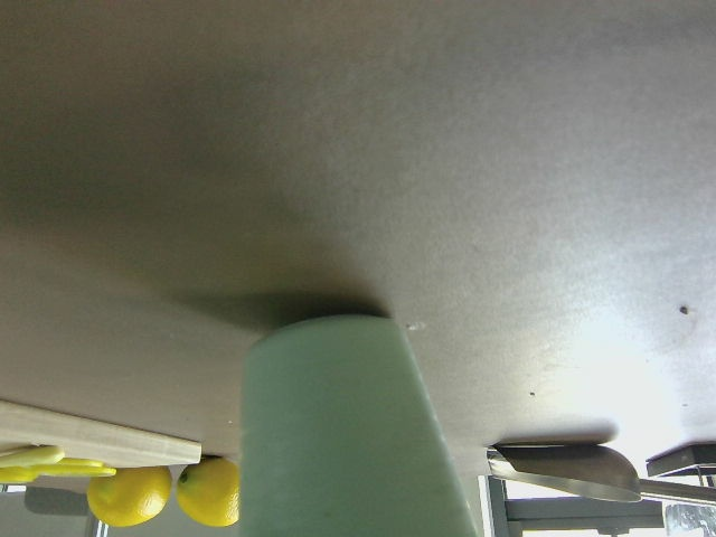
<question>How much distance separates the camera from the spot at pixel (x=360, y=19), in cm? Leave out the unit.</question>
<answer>7.3</answer>
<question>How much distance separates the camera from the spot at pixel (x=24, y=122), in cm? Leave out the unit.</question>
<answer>9.0</answer>
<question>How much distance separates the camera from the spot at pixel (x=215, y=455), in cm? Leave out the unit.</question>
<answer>54.2</answer>
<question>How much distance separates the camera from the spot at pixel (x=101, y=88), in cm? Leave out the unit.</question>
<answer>8.3</answer>
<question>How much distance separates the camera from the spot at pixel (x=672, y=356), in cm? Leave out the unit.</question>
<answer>23.4</answer>
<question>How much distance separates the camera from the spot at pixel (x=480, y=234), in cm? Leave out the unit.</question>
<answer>12.9</answer>
